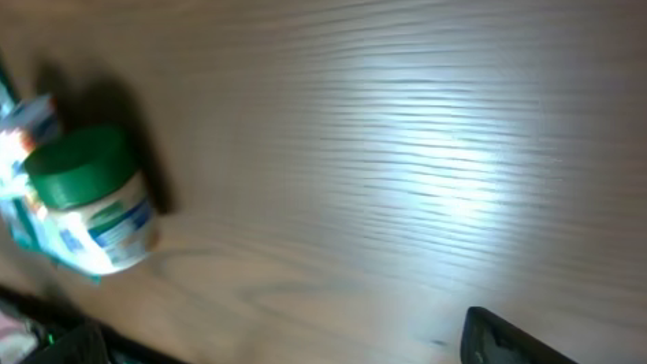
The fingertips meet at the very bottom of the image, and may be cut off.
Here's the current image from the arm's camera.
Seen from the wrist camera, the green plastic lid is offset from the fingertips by 4 in left.
